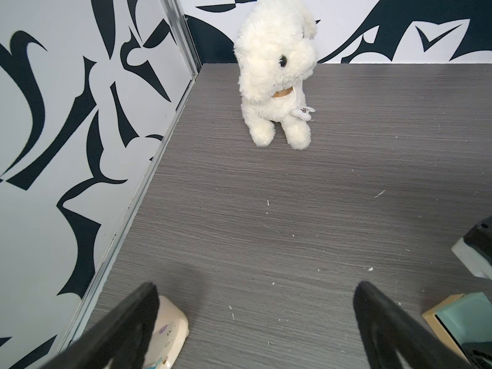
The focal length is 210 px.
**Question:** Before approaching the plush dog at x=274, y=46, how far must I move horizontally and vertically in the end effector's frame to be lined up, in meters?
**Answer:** right by 0.028 and up by 0.108

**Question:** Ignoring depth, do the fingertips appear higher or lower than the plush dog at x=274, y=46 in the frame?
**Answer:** lower

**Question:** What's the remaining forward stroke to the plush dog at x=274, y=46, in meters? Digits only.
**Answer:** 0.238

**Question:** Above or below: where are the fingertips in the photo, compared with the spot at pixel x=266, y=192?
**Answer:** below

